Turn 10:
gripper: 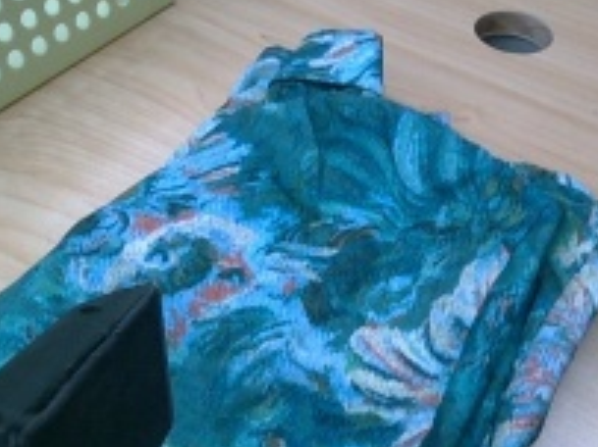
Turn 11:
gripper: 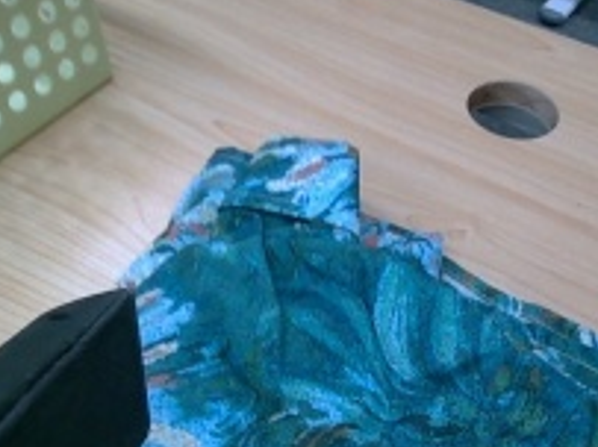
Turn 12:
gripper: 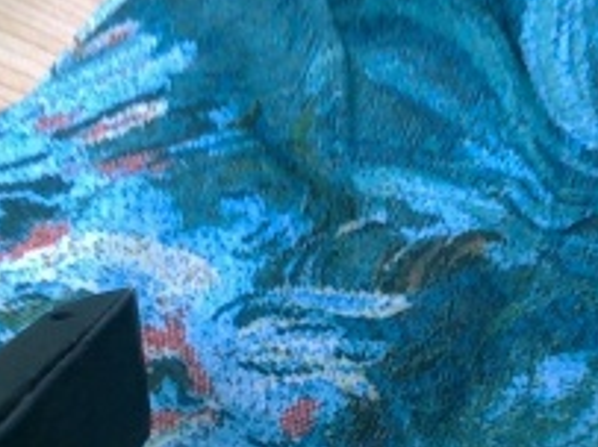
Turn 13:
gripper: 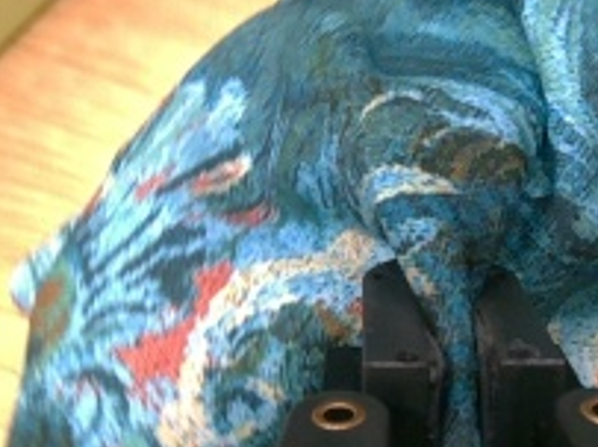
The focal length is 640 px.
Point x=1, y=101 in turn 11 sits 308 millimetres from the camera.
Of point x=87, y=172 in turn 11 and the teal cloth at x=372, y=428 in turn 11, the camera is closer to the teal cloth at x=372, y=428 in turn 11.
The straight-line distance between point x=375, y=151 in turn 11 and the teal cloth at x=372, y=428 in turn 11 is 157 millimetres.
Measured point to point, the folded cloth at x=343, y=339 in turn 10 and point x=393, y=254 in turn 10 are 46 millimetres apart.
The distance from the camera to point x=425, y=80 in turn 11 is 360 millimetres.
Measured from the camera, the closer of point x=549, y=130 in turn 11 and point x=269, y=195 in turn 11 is point x=269, y=195 in turn 11.
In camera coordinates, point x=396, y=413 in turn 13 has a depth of 74 millimetres.
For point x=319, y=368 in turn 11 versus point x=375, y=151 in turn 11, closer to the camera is point x=319, y=368 in turn 11.
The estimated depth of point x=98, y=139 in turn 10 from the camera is 344 millimetres.
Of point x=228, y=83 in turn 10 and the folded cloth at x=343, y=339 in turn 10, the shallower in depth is the folded cloth at x=343, y=339 in turn 10.
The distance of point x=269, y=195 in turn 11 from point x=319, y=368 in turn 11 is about 71 millimetres.
